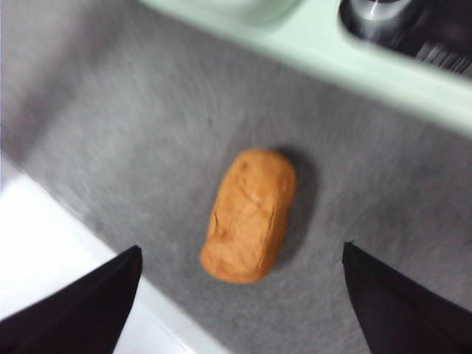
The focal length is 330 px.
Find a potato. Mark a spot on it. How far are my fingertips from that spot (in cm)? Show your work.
Where the fingertips would meet: at (244, 255), depth ≈ 12.3 cm
Potato: at (249, 213), depth ≈ 20.6 cm
Ahead = object depth - fingertip depth = 20.6 - 12.3 = 8.3 cm
Right of the fingertips ≈ 0.4 cm
Down from the fingertips ≈ -0.6 cm
Distance = √(ahead² + right² + down²) = √(8.3² + 0.4² + (-0.6)²) = 8.3 cm
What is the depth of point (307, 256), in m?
0.23
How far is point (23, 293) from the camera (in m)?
0.33
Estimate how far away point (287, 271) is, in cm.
23.7
